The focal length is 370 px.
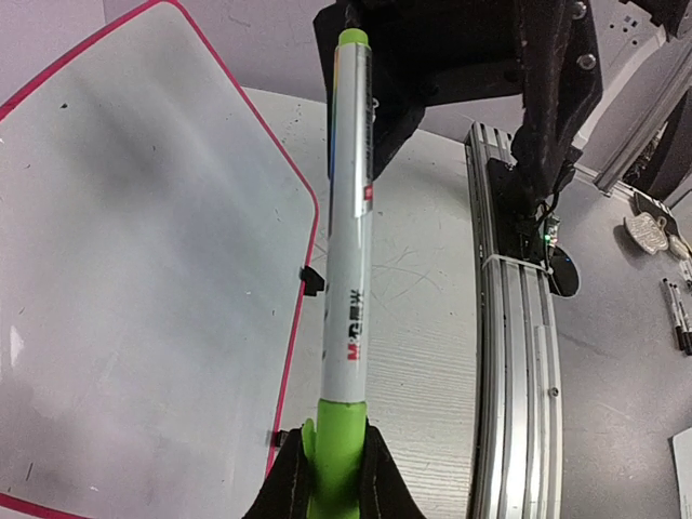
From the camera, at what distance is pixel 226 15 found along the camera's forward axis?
1.693 ft

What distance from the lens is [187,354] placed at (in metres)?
0.212

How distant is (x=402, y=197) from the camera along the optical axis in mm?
490

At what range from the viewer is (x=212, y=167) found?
0.264 m

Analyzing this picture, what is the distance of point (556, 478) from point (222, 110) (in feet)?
1.562

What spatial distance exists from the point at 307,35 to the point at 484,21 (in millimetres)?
497

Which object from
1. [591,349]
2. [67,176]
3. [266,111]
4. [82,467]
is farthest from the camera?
[266,111]

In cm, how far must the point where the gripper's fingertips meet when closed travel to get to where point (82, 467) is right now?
13.4

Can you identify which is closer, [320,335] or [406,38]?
[406,38]

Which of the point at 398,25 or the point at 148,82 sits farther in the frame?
the point at 148,82

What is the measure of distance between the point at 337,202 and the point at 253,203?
23.7 cm

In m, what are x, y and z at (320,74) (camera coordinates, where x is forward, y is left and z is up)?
(0.573, 0.027, 0.302)

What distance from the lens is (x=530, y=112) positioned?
0.077 metres

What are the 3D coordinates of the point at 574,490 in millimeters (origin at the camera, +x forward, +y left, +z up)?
(278, -254, -253)

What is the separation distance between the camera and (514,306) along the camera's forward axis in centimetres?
40.0

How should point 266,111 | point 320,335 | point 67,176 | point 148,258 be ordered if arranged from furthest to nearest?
1. point 266,111
2. point 320,335
3. point 148,258
4. point 67,176

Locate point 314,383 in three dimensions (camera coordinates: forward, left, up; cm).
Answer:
(32.5, 2.1, -12.0)

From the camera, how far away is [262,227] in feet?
1.021

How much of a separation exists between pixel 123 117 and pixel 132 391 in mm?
162

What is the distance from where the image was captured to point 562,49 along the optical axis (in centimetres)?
7.9

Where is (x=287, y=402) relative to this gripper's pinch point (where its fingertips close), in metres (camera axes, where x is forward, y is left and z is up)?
(0.217, 0.045, -0.083)

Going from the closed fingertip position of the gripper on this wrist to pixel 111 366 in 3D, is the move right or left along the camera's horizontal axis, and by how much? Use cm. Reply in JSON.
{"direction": "left", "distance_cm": 11.7}

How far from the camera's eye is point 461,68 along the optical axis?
0.140 meters

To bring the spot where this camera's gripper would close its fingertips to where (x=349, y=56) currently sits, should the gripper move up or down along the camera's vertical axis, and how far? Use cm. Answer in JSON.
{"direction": "up", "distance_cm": 10.6}

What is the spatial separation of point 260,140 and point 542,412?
0.401 meters

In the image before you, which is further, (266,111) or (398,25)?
(266,111)

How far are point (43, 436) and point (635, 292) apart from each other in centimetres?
71.6
